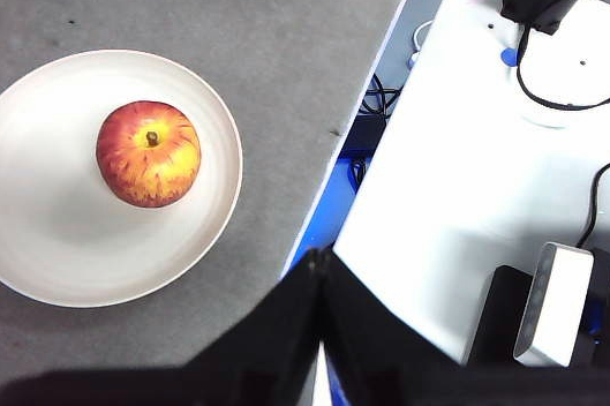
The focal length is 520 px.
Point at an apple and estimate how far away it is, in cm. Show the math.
Pixel: (148, 150)
Opposite edges: (148, 100), (148, 207)
Apparent size = 207 - 100 = 107 px
Actual size ≈ 7.6 cm
Distance from the camera = focal length · actual size / apparent size = 520 · 7.6 / 107 = 36.9 cm
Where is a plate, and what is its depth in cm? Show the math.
Pixel: (43, 222)
Opposite edges: (43, 65), (155, 288)
Apparent size = √((155 - 43)² + (288 - 65)²) = 250 px
Actual size ≈ 19.4 cm
Distance from the camera = focal length · actual size / apparent size = 520 · 19.4 / 250 = 40.4 cm
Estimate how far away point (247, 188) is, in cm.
41.9
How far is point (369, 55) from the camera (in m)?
0.475
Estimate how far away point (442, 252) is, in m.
0.418
